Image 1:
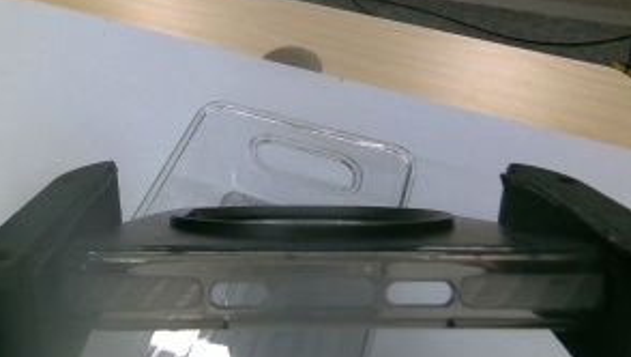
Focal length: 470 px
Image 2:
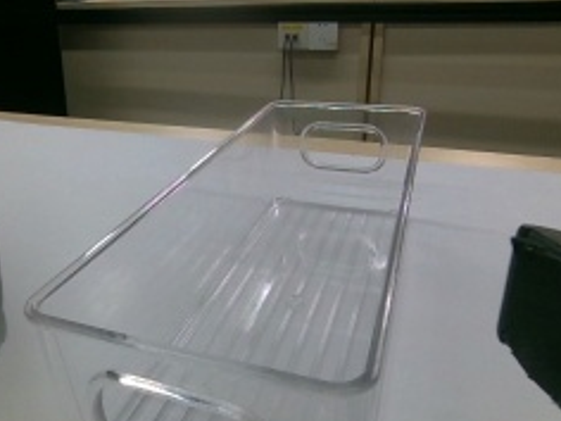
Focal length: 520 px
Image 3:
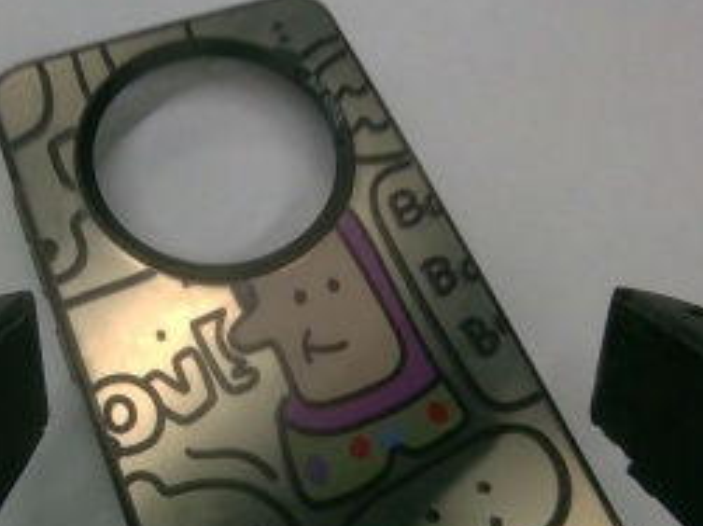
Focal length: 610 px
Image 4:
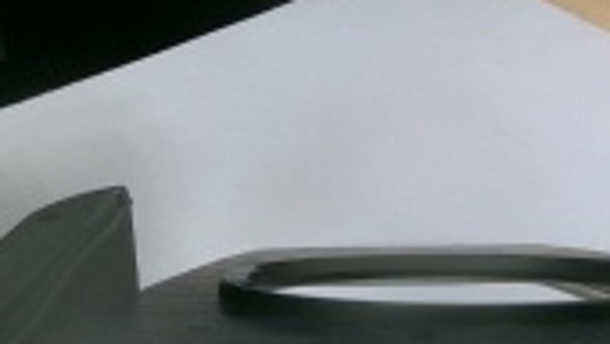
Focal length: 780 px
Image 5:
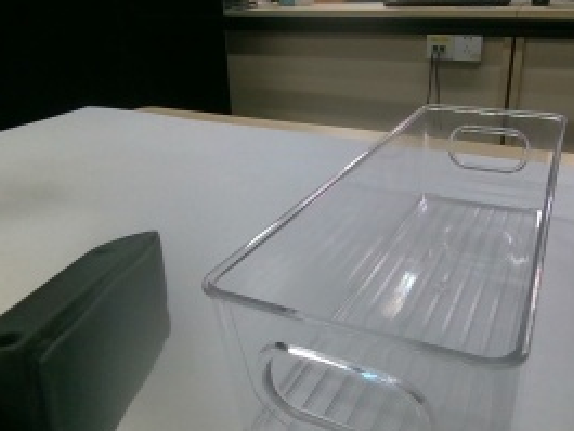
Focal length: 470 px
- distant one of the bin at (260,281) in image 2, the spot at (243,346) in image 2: The bin at (260,281) in image 2
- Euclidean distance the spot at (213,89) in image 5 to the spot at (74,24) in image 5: 42 centimetres
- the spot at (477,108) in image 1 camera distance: 35 centimetres
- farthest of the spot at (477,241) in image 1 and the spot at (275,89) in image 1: The spot at (275,89) in image 1
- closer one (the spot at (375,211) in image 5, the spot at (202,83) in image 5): The spot at (375,211) in image 5
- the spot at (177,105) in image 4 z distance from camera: 54 centimetres
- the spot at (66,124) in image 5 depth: 66 centimetres
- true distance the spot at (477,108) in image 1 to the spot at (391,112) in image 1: 8 centimetres
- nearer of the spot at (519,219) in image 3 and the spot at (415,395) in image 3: The spot at (415,395) in image 3
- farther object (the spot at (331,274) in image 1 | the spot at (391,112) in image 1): The spot at (391,112) in image 1
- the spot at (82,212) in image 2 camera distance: 36 centimetres
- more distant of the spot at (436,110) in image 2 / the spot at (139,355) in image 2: The spot at (436,110) in image 2
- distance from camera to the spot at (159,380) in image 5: 22 centimetres
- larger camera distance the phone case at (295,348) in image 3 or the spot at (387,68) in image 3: The spot at (387,68) in image 3
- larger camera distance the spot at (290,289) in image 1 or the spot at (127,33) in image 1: The spot at (127,33) in image 1
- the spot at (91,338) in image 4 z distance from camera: 7 centimetres
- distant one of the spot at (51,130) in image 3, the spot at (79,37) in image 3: The spot at (79,37) in image 3
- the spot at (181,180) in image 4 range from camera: 46 centimetres
